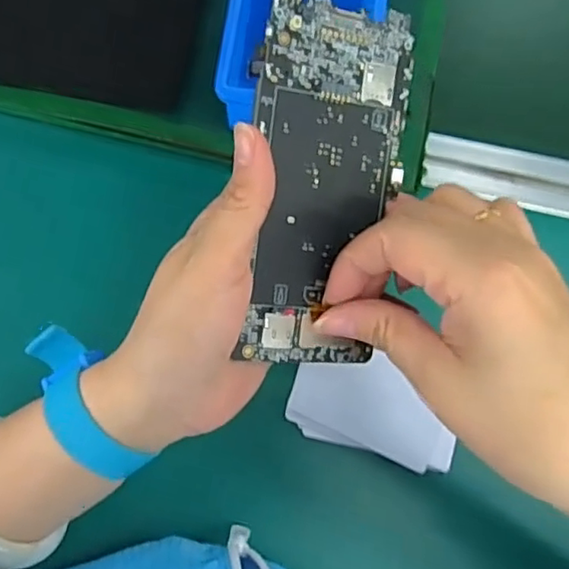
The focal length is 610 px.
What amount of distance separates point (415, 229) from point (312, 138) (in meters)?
0.060

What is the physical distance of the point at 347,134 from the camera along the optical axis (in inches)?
10.45

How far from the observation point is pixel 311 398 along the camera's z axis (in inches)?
15.13

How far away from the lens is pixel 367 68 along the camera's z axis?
26.5 centimetres

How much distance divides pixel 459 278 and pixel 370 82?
99mm

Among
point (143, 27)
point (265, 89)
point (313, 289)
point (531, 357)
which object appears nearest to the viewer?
point (531, 357)

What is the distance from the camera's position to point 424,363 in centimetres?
24.1

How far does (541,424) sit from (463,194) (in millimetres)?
96

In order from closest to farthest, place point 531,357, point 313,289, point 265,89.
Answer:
1. point 531,357
2. point 265,89
3. point 313,289

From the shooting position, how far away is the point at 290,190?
0.258 meters

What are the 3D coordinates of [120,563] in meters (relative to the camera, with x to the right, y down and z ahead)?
(-0.084, 0.140, 0.310)

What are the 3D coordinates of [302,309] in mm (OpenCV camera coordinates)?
(7, 10, 269)

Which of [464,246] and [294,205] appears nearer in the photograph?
[464,246]

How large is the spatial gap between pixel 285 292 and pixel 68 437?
0.366 feet

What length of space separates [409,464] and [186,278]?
21.3cm

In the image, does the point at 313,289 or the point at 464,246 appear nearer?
the point at 464,246

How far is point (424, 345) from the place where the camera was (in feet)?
0.806

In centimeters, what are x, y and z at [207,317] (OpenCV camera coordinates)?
(-3.0, 1.2, 23.0)

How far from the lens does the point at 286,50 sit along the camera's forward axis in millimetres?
246

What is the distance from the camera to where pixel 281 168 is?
0.833 ft

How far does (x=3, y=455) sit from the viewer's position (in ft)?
0.833

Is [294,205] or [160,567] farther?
[160,567]

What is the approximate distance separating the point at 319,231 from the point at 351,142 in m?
0.041
